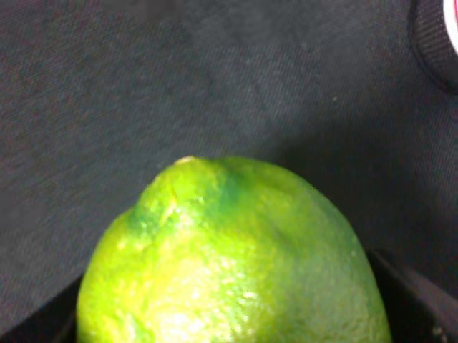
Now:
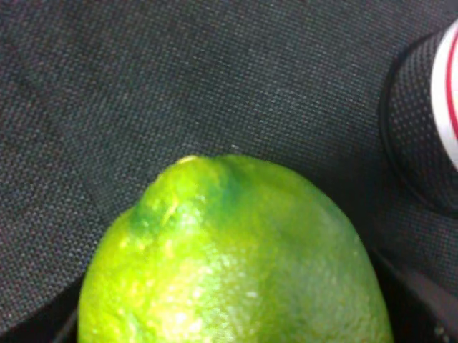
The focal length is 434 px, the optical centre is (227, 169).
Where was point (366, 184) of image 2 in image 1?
[401, 78]
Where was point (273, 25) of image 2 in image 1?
out of view
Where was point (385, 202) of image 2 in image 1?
[413, 91]
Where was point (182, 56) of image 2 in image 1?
out of view
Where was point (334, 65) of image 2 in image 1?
out of view
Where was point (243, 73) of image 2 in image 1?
out of view
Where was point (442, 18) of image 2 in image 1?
out of view
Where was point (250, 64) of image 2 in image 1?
out of view
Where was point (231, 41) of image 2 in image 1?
out of view
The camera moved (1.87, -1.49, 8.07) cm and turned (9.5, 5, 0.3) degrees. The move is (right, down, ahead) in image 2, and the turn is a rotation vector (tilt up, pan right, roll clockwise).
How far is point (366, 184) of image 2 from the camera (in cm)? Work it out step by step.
Match in image 1: (401, 78)
Lens distortion: small
Without the rotation = (401, 78) rotated by (-9.5, -5, -0.3) degrees = (355, 152)
Parallax in y = 152 - 184 = -32 px
Pixels from centre = 152 - 169 = -17 px
Depth = (focal length · move down - pixels from centre · move ahead) / parallax = (434 · (-1.49) - (-17) · 8.07) / (-32) = (-646.66 - (-137.19)) / (-32) = -509.47 / (-32) = 15.9 cm
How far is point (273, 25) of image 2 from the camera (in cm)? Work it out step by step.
Match in image 1: out of view, so can't triangulate
Depth ≈ 17.1 cm
